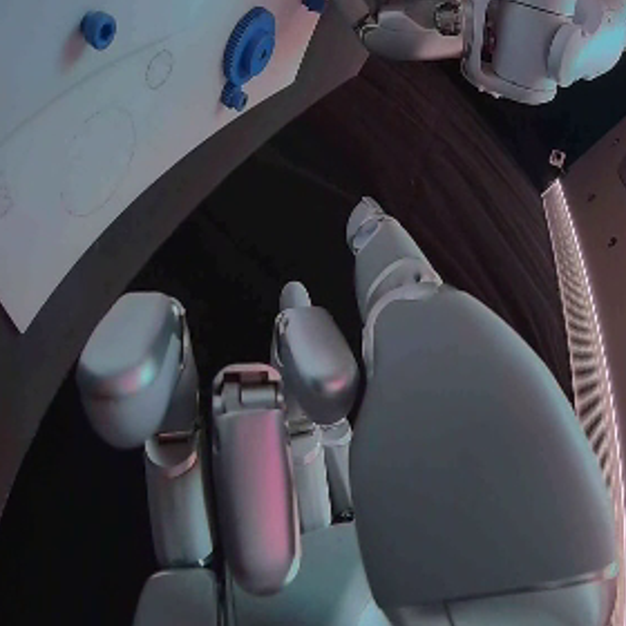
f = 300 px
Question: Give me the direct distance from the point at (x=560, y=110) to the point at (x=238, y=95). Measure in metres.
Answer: 3.27

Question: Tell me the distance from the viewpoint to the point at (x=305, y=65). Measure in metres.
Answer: 0.41

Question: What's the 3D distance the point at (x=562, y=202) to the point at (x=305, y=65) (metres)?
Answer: 2.94

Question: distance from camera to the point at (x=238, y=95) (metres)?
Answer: 0.26

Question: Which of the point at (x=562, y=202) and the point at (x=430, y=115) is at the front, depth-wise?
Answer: point at (x=430, y=115)

